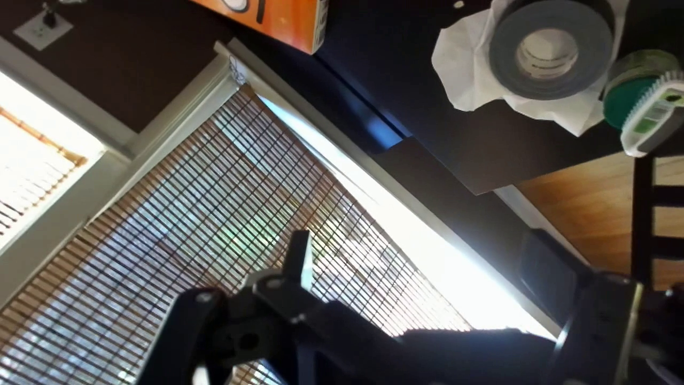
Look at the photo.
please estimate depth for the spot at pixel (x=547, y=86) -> 22.7 inches
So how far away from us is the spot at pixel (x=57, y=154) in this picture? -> 41.4 inches
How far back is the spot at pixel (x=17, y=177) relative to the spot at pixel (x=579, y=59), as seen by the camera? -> 18.4 inches
